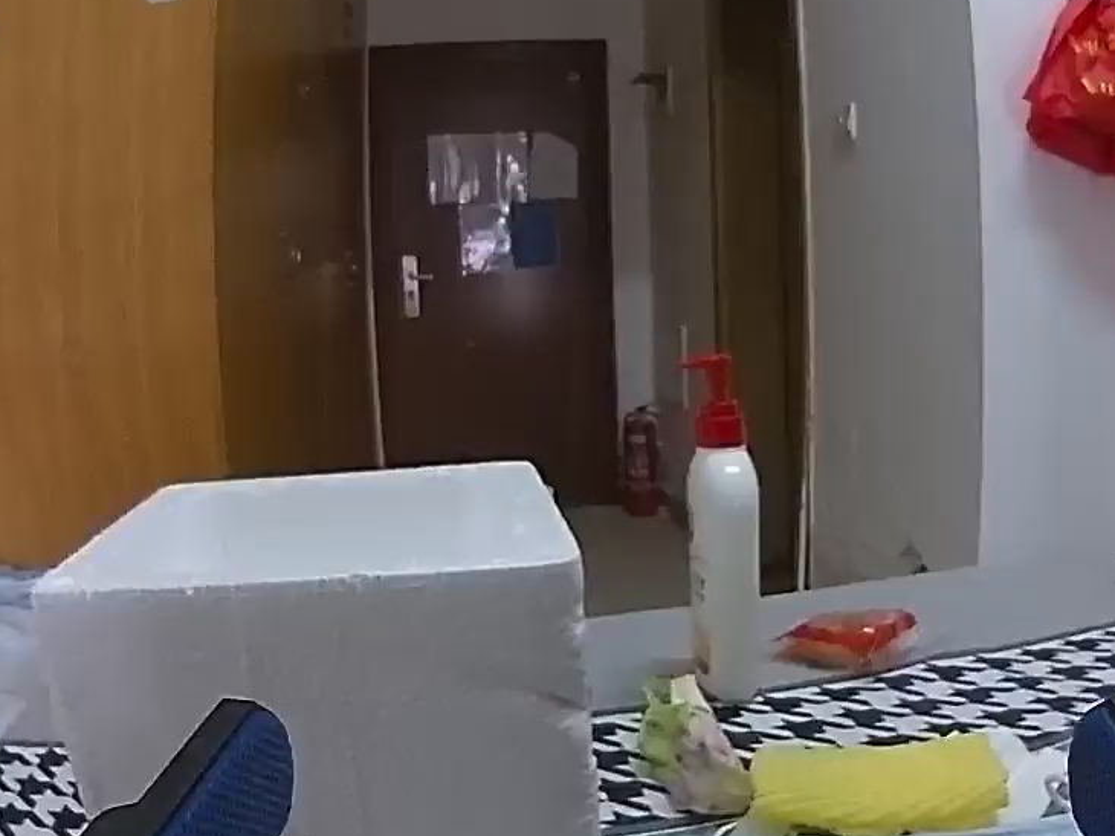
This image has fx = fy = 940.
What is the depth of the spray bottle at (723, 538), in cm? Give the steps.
Actual size ≈ 20.1 cm
Opposite edges: (718, 353), (729, 703)
Size in pixels = √((729 - 718)² + (703 - 353)²) = 350 px
Depth = focal length · actual size / size in pixels = 940 · 20.1 / 350 = 54.0 cm
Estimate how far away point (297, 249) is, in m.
2.15
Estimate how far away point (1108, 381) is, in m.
1.62
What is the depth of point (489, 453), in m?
4.03
